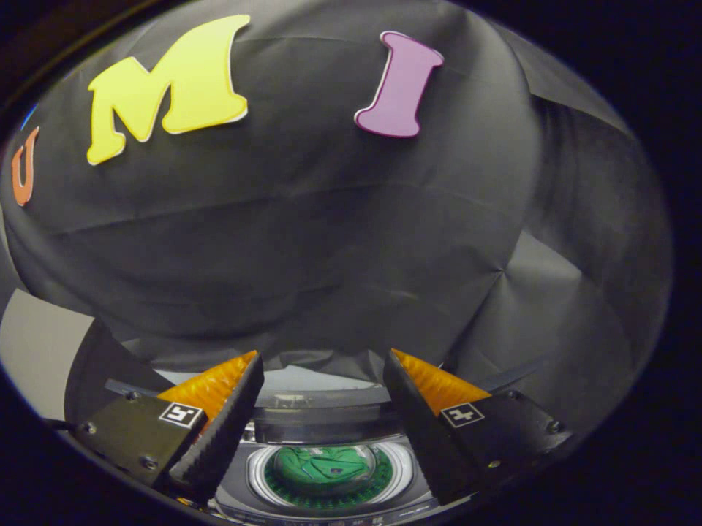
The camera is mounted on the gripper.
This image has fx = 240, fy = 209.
Are the camera and the point at x=270, y=369 less than 1.3 meters apart?
1) No
2) Yes
2) Yes
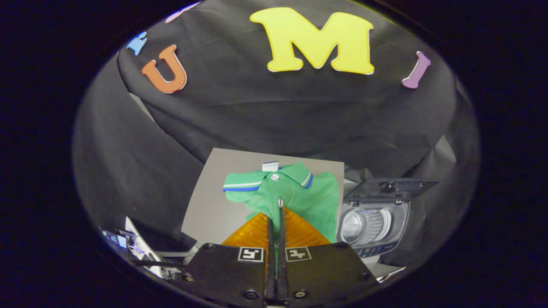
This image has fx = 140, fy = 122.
Are the camera and the point at x=181, y=126 less than 0.6 meters apart?
1) No
2) Yes
1) No
